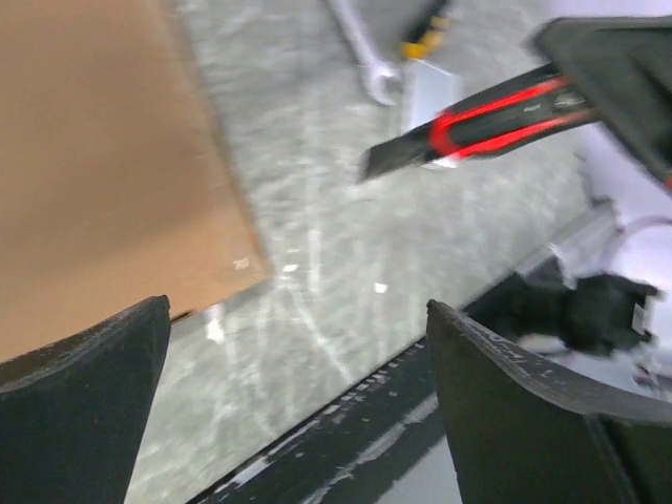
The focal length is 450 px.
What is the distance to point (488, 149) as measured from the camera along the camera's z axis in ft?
0.761

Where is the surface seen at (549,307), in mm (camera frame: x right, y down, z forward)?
(251, 65, 543)

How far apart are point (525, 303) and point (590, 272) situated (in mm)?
204

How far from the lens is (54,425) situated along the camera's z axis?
0.080 metres

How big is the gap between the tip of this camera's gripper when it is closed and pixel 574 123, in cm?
16.2

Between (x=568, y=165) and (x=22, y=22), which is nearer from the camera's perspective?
(x=22, y=22)

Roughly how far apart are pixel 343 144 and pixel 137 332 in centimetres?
35.7

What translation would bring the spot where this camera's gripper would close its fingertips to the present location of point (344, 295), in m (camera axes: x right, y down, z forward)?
(0.021, 0.024, 0.294)

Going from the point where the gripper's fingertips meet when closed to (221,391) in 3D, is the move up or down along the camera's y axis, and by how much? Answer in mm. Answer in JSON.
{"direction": "down", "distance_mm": 97}

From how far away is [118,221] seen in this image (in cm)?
27.0

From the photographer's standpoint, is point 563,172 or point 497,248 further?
point 563,172

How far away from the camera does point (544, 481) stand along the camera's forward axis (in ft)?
0.241

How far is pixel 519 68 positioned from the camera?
0.612 metres

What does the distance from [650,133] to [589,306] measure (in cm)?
33.6

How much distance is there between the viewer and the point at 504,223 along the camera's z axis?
58.7 cm

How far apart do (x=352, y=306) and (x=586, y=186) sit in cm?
47.2

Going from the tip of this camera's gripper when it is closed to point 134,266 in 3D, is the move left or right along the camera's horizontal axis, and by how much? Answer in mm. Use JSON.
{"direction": "left", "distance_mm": 112}

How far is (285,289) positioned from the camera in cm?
40.6

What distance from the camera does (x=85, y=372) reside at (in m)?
0.091

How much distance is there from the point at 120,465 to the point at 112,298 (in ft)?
0.593

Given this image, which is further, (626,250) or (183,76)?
(626,250)

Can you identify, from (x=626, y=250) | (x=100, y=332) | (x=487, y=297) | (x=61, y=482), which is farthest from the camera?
(x=626, y=250)

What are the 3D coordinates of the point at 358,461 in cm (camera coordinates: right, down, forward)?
(2.2, 20.6, 44.5)

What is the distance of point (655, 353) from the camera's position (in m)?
0.453

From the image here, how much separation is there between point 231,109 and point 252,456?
297 millimetres

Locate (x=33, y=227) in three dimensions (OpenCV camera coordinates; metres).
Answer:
(-0.170, -0.014, 0.244)

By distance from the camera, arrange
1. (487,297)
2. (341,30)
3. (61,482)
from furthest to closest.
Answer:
(487,297)
(341,30)
(61,482)
